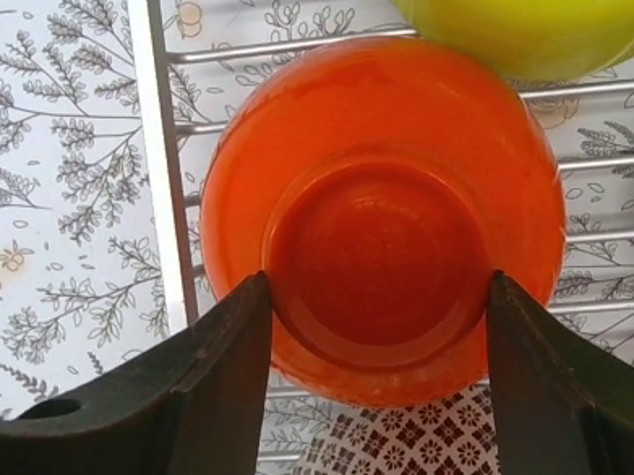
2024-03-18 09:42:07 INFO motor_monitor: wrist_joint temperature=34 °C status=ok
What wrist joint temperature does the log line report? The log line reports a wrist joint temperature of 34 °C.
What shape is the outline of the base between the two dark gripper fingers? Round
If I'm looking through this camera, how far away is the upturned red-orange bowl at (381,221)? 14.3 centimeters
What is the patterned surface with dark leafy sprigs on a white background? A printed covering or tabletop
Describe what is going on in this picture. Two dark gripper fingers are at the base of an upturned red-orange bowl on a rack with thin metal bars. Part of a yellow-green item shows at the top, and something with a brown and white pattern is at the bottom. Underneath is a white surface printed with leafy branches.
